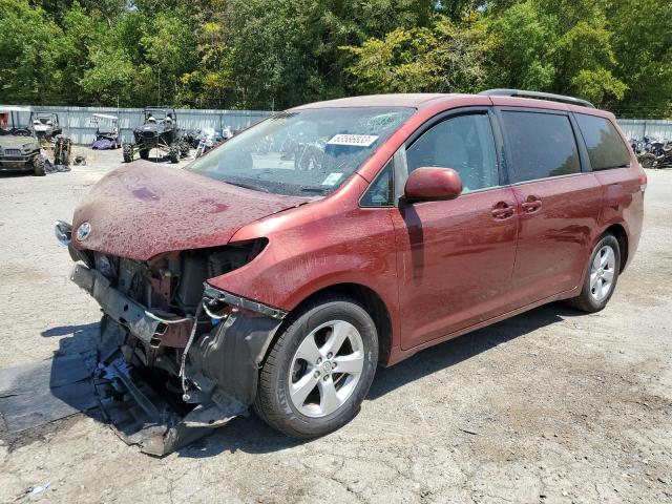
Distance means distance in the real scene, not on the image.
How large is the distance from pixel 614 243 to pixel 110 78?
41.8 m

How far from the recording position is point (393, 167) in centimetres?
325

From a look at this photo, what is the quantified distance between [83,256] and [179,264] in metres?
0.99

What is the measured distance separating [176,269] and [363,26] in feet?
108

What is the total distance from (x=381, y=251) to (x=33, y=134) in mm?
18473

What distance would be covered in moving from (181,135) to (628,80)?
28.7 meters

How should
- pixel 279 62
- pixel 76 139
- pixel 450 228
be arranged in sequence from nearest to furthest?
pixel 450 228, pixel 76 139, pixel 279 62

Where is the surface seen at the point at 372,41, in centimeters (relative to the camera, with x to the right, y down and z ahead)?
(206, -1197, 3102)

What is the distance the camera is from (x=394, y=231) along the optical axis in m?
3.17

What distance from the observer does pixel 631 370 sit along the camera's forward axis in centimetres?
406

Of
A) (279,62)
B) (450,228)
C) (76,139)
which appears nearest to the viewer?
(450,228)

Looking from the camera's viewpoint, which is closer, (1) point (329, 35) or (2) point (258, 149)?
(2) point (258, 149)

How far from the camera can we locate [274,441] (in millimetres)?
3010

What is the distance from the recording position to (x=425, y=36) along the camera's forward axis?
3158 centimetres

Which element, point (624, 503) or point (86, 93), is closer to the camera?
point (624, 503)

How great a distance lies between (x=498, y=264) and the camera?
3.80 metres

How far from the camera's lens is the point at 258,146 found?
3.96 metres

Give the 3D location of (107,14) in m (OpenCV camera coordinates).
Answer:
(-20.40, -21.24, 48.72)

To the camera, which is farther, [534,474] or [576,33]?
[576,33]

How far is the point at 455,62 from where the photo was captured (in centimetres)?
3070

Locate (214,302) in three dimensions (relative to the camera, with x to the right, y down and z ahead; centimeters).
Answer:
(-59, 25, 265)

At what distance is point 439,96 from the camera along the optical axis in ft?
12.5

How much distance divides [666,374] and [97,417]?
390 centimetres
